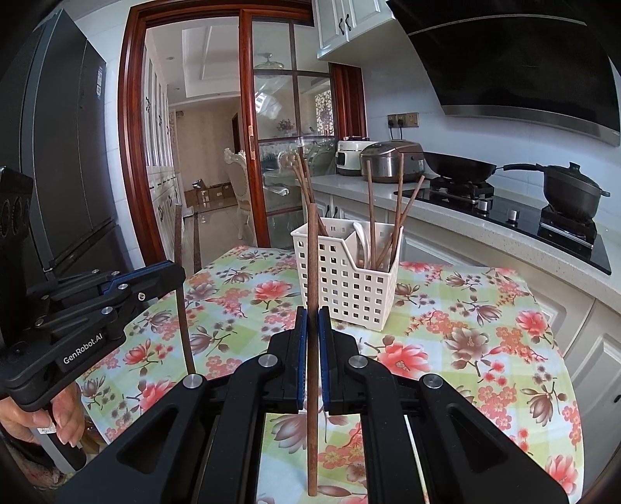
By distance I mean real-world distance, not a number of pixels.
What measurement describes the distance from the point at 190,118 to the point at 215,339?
19.555 feet

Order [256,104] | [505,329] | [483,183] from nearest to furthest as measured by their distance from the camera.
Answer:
1. [505,329]
2. [483,183]
3. [256,104]

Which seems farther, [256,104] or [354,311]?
[256,104]

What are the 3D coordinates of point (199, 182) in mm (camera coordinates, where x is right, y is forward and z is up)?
(-2785, 5251, 1822)

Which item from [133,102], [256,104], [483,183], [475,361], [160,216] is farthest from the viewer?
[160,216]

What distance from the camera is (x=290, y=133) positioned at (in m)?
1.475

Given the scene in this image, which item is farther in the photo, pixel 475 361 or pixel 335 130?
pixel 335 130

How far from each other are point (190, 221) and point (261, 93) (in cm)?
333.6

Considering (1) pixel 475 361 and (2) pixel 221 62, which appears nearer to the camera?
(1) pixel 475 361

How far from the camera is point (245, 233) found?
291.0cm

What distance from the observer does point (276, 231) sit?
5.517ft

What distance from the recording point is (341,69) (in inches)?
53.56

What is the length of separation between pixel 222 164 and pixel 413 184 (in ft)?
18.027

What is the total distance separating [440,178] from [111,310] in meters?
1.003

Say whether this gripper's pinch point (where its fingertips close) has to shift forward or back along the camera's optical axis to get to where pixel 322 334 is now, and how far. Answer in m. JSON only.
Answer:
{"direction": "back", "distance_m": 0.030}

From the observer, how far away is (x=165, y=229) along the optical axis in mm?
1856

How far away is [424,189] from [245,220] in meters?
2.362

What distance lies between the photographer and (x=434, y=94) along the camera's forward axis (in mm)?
958

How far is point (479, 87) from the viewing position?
61.2cm

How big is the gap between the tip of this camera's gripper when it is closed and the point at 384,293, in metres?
0.209

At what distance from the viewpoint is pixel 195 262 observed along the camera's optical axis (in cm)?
235.5

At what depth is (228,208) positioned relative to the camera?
4.586 meters

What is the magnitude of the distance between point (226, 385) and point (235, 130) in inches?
248.93

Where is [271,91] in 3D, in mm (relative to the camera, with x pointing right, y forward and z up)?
(-271, 1299, 1093)

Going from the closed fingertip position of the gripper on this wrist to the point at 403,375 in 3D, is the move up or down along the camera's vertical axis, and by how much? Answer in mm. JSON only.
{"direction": "down", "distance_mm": 119}

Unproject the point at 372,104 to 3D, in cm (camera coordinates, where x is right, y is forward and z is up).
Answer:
(42.0, 141.1, 106.8)

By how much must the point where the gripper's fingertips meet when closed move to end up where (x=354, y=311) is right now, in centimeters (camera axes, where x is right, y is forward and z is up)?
(6.3, 22.5, -4.7)
